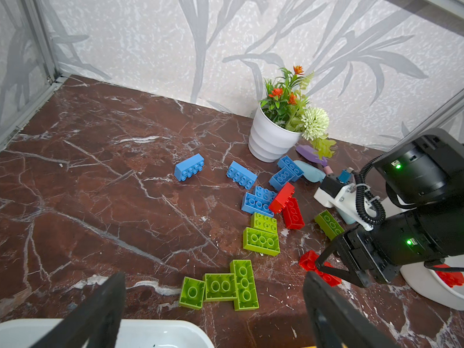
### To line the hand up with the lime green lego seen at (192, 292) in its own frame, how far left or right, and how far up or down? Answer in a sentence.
You'd move 0.028 m to the left and 0.182 m down.

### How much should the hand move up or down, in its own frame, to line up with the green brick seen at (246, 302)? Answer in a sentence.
For the arm to point straight at the green brick seen at (246, 302), its up/down shift in the gripper's own frame is 0.212 m down.

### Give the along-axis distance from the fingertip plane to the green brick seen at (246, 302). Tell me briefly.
The green brick seen at (246, 302): 0.122 m.

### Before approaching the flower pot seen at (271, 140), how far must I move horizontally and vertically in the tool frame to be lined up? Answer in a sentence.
Aligning the claw with the flower pot seen at (271, 140) in gripper coordinates takes 0.141 m to the right and 0.054 m down.

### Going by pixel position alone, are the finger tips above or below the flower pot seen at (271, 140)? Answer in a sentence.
In the camera image, the finger tips are below the flower pot seen at (271, 140).

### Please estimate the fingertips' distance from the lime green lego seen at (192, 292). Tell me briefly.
Something like 0.219 m.

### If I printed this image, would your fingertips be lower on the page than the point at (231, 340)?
No.

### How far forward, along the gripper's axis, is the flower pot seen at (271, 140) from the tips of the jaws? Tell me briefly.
0.377 m from the fingertips.

